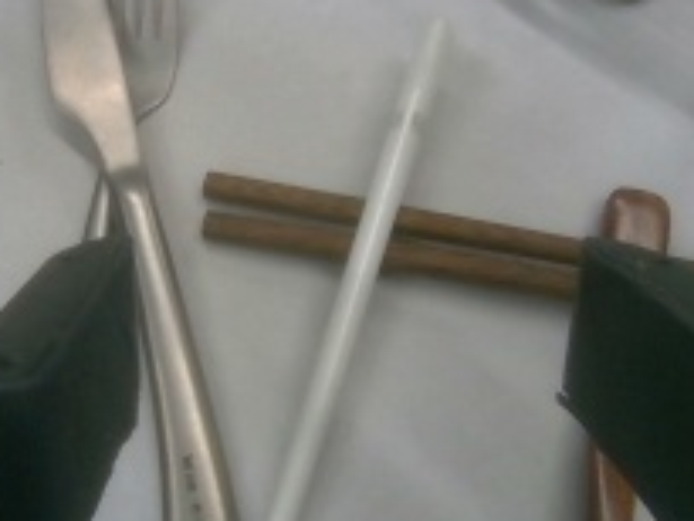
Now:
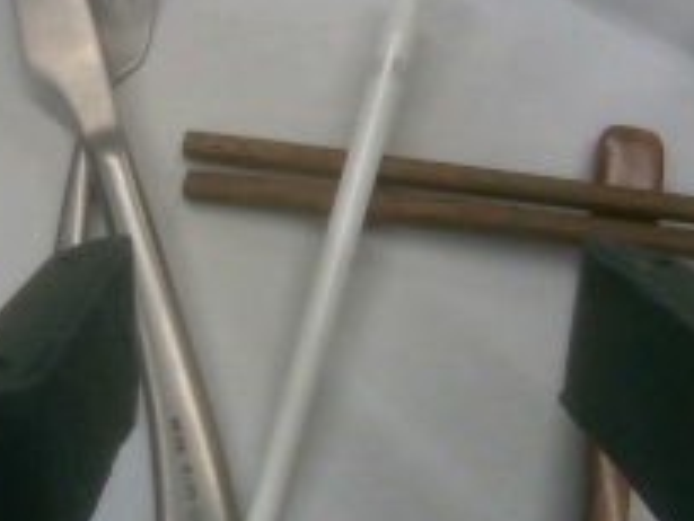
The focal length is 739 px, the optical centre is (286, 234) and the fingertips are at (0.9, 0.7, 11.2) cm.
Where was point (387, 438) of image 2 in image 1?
[397, 481]
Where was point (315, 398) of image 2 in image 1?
[325, 441]
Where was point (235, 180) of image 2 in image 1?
[253, 223]
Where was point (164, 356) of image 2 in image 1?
[177, 393]
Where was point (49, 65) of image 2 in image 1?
[74, 100]
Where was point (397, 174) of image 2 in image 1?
[413, 225]
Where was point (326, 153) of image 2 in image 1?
[343, 201]
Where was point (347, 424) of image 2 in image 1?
[356, 468]
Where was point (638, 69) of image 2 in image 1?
[646, 132]
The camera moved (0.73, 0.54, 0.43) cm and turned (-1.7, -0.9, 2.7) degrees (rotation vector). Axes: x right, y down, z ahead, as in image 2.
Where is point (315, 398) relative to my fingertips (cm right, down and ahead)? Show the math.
In image 1: (325, 441)
Lens distortion: small
Without the rotation = (325, 441) rotated by (1.7, 0.9, -2.7) degrees = (345, 415)
Parallax in x = 345 - 315 = 30 px
Pixels from centre = 345 - 286 = 59 px
Depth = (focal length · move right - pixels from centre · move ahead) / parallax = (739 · 0.73 - 59 · 0.43) / 30 = (539.47 - 25.37) / 30 = 514.1 / 30 = 17.1 cm
Right of the camera = (x - centre x) · depth / focal length = (315 - 286) · 17.1 / 739 = 0.7 cm
Down from the camera = (y - centre y) · depth / focal length = (398 - 234) · 17.1 / 739 = 3.8 cm
From the fingertips = (right, down, depth) - fingertips = (0.7, 3.8, 17.1) - (0.9, 0.7, 11.2) = (-0.2, 3.1, 5.9) cm
Between the fingers? no
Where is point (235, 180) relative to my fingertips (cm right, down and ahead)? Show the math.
In image 1: (253, 223)
Lens distortion: small
Without the rotation = (253, 223) rotated by (1.7, 0.9, -2.7) degrees = (264, 202)
Parallax in x = 264 - 235 = 29 px
Pixels from centre = 264 - 286 = -22 px
Depth = (focal length · move right - pixels from centre · move ahead) / parallax = (739 · 0.73 - (-22) · 0.43) / 29 = (539.47 - (-9.46)) / 29 = 548.93 / 29 = 18.9 cm
Right of the camera = (x - centre x) · depth / focal length = (235 - 286) · 18.9 / 739 = -1.3 cm
Down from the camera = (y - centre y) · depth / focal length = (180 - 234) · 18.9 / 739 = -1.4 cm
From the fingertips = (right, down, depth) - fingertips = (-1.3, -1.4, 18.9) - (0.9, 0.7, 11.2) = (-2.2, -2.1, 7.7) cm
Between the fingers? no
